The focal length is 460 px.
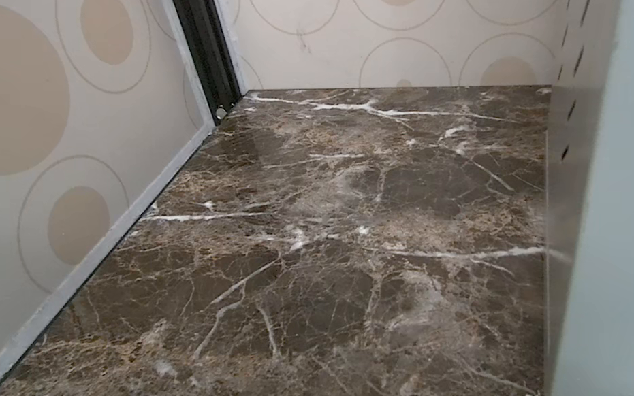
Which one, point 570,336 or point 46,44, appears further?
point 46,44

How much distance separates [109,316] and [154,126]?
0.23 m

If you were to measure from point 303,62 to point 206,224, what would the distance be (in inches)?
9.65

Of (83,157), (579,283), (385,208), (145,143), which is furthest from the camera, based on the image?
(145,143)

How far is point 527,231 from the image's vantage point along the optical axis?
0.27m

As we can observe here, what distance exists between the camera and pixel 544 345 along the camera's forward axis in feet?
0.70

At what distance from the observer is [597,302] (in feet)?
0.43

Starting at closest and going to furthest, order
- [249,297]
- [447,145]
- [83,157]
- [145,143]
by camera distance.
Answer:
[249,297]
[447,145]
[83,157]
[145,143]

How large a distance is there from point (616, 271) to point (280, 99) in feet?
1.29

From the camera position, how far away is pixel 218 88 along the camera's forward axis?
537 mm

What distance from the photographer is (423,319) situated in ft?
0.79

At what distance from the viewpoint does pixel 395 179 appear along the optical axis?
339 millimetres

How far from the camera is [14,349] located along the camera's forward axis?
352 mm

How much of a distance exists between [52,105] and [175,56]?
0.16 m

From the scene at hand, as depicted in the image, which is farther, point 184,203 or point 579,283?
point 184,203

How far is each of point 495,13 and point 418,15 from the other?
77 millimetres

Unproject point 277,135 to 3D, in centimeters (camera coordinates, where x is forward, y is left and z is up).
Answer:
(42.2, 3.3, 5.5)

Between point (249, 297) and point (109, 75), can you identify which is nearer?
point (249, 297)

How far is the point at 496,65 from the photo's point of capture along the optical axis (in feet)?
1.48

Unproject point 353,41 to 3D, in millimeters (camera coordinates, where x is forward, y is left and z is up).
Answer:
(484, -41, 159)

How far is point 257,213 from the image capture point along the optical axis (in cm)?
34.0

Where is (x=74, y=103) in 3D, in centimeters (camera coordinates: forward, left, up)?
(38.9, 18.7, 7.2)

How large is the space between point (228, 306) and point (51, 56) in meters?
0.23
